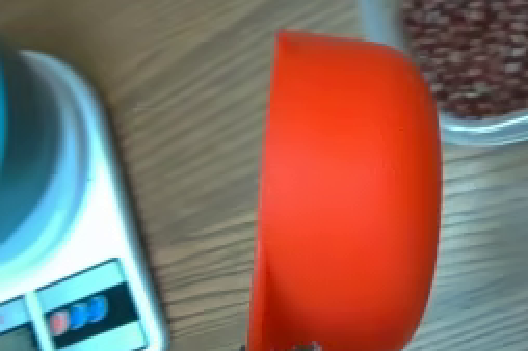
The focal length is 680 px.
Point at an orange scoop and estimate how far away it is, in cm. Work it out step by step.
Position in the image: (350, 160)
Endpoints: (255, 275), (429, 290)
Size in pixels = √((429 - 255)² + (290 - 275)²) = 175 px
Physical size ≈ 2.8 cm
Distance from the camera = focal length · physical size / size in pixels = 680 · 2.8 / 175 = 10.9 cm
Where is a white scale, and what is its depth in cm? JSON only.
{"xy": [50, 322], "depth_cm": 41.0}
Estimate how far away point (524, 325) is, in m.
0.327
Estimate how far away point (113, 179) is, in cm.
40.7
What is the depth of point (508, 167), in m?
0.340
